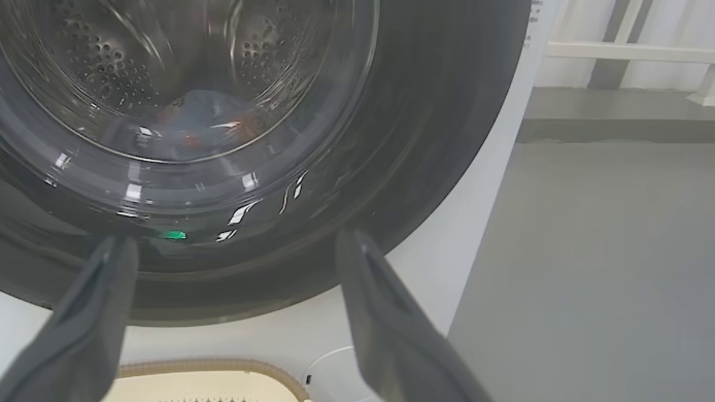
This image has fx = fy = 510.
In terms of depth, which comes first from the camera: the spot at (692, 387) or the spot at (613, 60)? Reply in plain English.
The spot at (692, 387) is the nearer one.
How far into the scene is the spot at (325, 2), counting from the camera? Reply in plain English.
Estimated at 13.6 inches.
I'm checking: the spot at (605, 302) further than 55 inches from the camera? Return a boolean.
False
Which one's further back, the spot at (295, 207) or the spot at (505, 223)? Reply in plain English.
That would be the spot at (505, 223).
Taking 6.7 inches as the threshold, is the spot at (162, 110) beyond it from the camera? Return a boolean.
True
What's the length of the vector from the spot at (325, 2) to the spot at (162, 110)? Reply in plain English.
~5.9 inches
